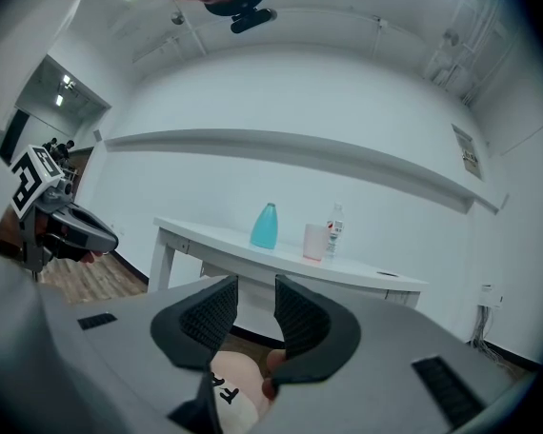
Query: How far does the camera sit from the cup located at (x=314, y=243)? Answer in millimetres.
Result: Estimated at 409mm.
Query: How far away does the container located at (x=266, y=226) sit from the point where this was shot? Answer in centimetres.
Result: 43cm.
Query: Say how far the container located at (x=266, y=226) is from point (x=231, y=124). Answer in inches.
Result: Close to 39in.
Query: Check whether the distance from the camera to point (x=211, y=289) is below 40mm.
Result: No.
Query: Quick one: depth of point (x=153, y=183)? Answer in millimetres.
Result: I'd say 1206mm.
